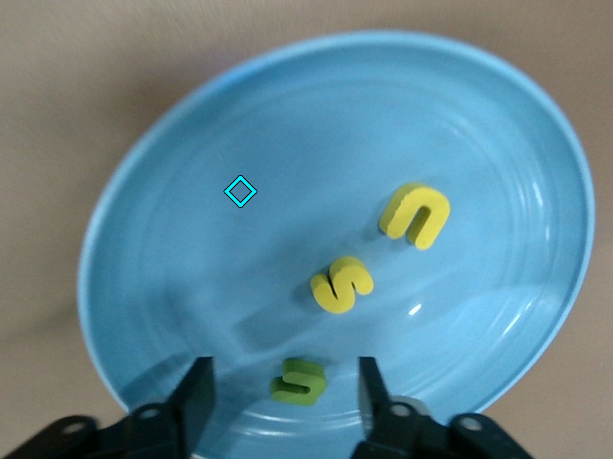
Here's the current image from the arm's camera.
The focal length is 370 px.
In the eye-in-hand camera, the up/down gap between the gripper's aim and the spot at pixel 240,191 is 8.0 centimetres up.
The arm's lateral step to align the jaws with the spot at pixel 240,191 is 1.5 centimetres left.
